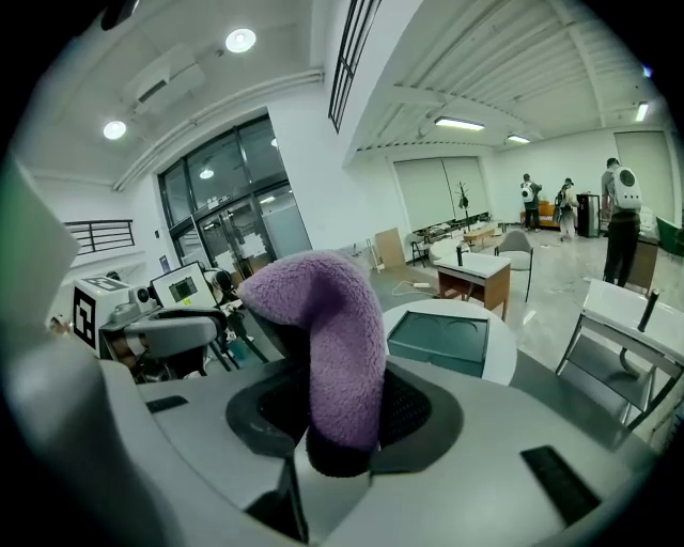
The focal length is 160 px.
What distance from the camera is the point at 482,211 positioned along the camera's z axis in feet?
13.729

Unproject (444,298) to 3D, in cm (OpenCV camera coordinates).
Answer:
(109.7, 26.2, 163.2)

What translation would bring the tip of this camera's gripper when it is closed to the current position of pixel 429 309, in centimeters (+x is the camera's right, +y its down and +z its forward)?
(33.9, 8.3, 48.9)

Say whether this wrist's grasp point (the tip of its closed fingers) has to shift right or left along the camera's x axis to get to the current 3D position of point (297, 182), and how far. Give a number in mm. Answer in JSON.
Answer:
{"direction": "left", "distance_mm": 1017}

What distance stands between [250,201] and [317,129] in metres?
2.244

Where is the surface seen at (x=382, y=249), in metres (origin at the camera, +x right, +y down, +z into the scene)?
(0.850, -0.603, 3.699)

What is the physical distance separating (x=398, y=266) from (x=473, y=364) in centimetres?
361.1

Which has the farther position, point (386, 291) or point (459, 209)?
point (459, 209)

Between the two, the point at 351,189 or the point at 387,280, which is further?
the point at 351,189

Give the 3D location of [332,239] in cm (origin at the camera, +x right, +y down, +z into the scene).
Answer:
(-28.1, -77.3, 346.4)

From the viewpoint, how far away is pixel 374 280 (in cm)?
300.9

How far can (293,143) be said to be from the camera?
9.374 feet

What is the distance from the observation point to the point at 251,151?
296.7cm

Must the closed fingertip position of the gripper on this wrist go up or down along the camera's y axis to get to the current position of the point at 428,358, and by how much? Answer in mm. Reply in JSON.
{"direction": "down", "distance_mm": 148}

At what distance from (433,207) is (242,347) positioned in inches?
202.02

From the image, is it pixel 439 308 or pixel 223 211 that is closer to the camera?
pixel 439 308

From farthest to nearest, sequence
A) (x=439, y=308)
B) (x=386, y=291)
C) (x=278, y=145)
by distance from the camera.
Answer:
(x=278, y=145), (x=386, y=291), (x=439, y=308)

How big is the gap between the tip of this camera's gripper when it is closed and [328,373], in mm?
36

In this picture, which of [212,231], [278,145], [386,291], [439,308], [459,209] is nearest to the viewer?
[439,308]

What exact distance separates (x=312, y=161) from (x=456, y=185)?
162.28 inches

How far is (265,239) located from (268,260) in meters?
0.487

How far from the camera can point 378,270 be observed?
3.320 metres

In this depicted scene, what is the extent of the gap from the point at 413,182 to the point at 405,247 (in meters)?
1.770

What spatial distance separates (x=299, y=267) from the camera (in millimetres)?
75

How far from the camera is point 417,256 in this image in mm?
3895

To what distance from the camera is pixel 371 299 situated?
7.6 cm

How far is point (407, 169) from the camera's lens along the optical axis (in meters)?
3.607
